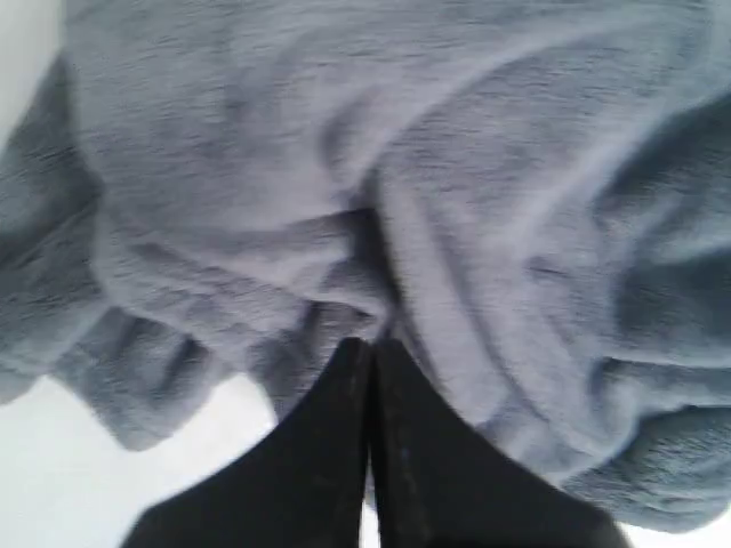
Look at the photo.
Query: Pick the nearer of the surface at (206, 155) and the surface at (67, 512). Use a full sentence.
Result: Depth-wise, of the surface at (206, 155) and the surface at (67, 512), the nearer is the surface at (206, 155).
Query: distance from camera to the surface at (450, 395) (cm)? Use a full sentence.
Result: The distance from the camera to the surface at (450, 395) is 20.4 centimeters.
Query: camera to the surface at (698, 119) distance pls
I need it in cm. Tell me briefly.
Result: The camera depth at the surface at (698, 119) is 17.5 centimeters.
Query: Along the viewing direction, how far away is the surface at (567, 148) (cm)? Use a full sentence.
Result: The surface at (567, 148) lies at roughly 15.6 centimeters from the camera.
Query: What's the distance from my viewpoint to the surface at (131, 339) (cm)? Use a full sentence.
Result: The z-distance from the camera to the surface at (131, 339) is 23.5 centimeters.
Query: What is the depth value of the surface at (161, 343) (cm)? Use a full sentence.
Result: Looking through the camera, the surface at (161, 343) is about 23.3 centimeters away.
